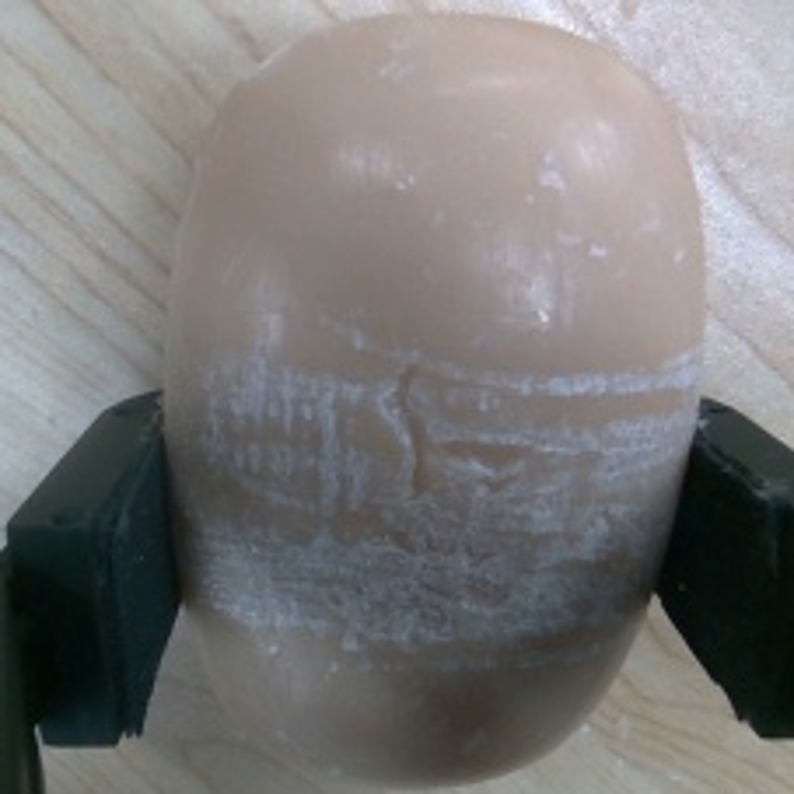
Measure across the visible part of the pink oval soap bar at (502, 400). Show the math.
Actual size ≈ 5.3 cm
Opposite edges: (166, 400), (694, 400)
Size in pixels = 694 - 166 = 528 px
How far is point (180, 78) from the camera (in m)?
0.086
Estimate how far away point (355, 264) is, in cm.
6.5
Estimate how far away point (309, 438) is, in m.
0.070
